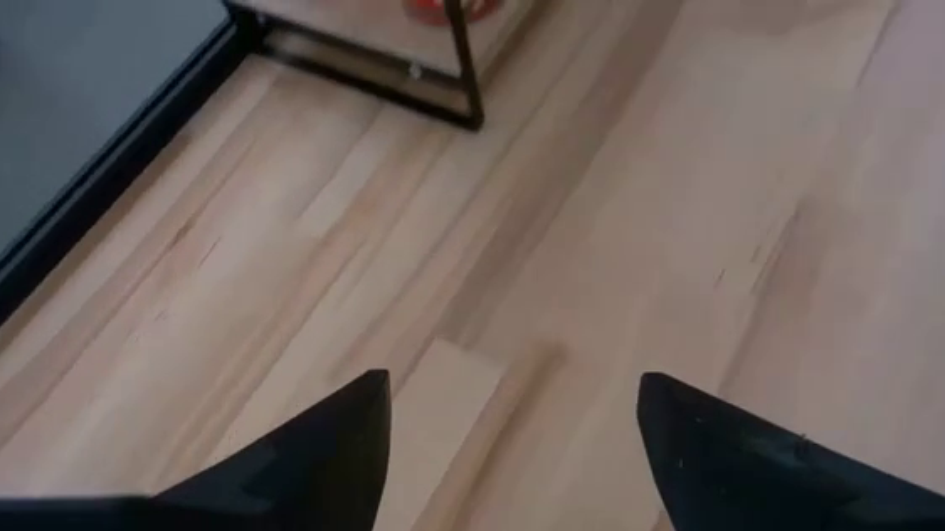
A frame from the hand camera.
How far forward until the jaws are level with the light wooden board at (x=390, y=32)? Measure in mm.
271

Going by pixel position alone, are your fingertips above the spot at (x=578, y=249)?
no

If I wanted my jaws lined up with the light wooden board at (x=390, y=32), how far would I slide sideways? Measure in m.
left by 0.062

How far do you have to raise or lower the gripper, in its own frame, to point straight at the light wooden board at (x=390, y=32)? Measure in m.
up by 0.100

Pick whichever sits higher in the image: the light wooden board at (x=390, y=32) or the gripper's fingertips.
the light wooden board at (x=390, y=32)

